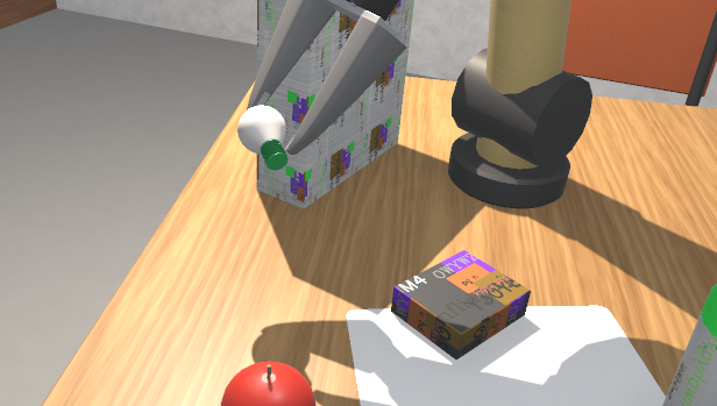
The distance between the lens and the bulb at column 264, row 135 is 521 mm.
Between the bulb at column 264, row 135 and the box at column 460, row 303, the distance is 202 mm.
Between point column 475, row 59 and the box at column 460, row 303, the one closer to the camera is the box at column 460, row 303.
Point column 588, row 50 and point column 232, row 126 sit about 1115 mm from each other.
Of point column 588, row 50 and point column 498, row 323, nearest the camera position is point column 498, row 323.
